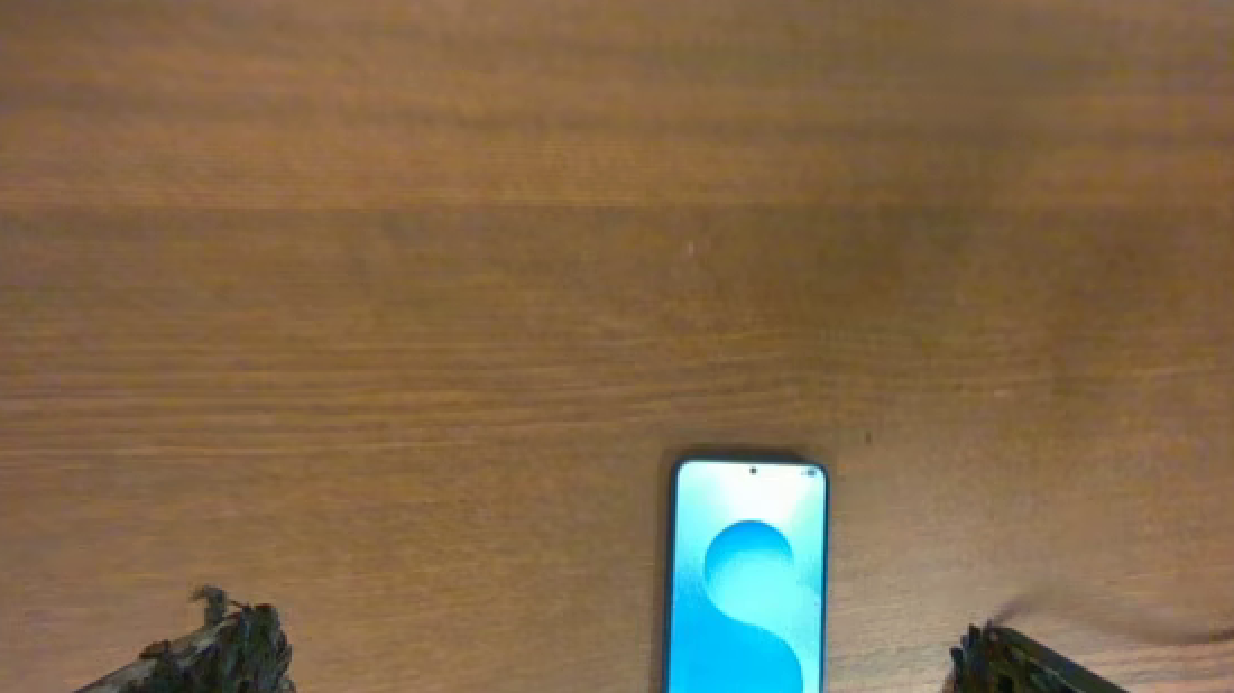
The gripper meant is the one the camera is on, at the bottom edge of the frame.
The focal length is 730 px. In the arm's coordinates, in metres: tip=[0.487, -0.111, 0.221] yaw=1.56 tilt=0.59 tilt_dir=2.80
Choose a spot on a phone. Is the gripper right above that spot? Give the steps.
Phone: at (752, 505)
Where the gripper would land: (521, 529)
Offset right in the image ≈ 0.105 m
Offset up in the image ≈ 0.011 m
Image right, in the arm's axes = (cos(yaw), sin(yaw)) = (cos(1.56), sin(1.56)) = (0.011, 1.000)
Image up, in the arm's axes = (-sin(yaw), cos(yaw)) = (-1.000, 0.011)
Move = offset right × image right + offset up × image up = 0.105 × (0.011, 1.000) + 0.011 × (-1.000, 0.011) = (-0.010, 0.105) m
Goal = tip + move = (0.487, -0.111) + (-0.010, 0.105) = (0.477, -0.006) m
Length of the move = √((-0.010)² + 0.105²) = 0.105 m
Lined up (within 0.02 m)? 0.105 ≥ 0.02, so no
